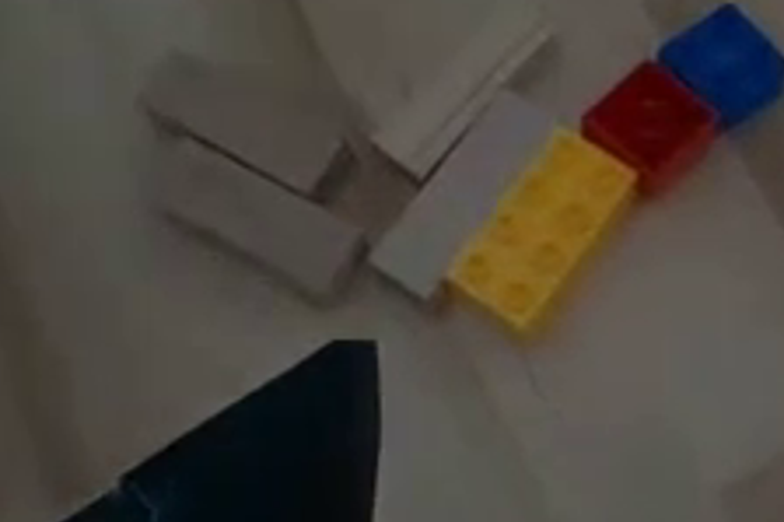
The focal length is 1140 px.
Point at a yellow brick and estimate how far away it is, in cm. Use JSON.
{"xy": [540, 232], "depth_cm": 36.0}
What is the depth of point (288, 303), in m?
0.377
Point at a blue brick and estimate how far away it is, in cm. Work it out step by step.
Pixel: (726, 64)
Edge pixels: (690, 26), (769, 106)
Span in the image = √((769 − 690)² + (106 − 26)²) = 112 px
Actual span ≈ 3.7 cm
Distance = focal length × actual span / span in the image = 1140 × 3.7 / 112 = 37.7 cm
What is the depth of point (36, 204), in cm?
39.9
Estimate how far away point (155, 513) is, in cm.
7.0
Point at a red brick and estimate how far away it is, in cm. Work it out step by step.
Pixel: (645, 124)
Edge pixels: (612, 87), (689, 164)
Span in the image = √((689 − 612)² + (164 − 87)²) = 109 px
Actual span ≈ 3.6 cm
Distance = focal length × actual span / span in the image = 1140 × 3.6 / 109 = 37.7 cm
